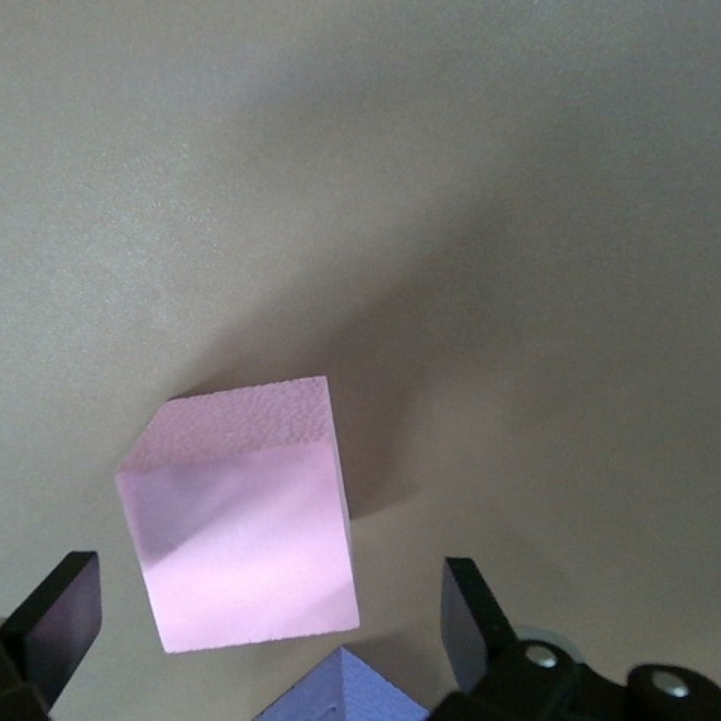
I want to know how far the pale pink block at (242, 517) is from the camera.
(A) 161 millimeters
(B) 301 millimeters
(A)
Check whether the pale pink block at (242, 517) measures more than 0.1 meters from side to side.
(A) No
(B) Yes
(A)
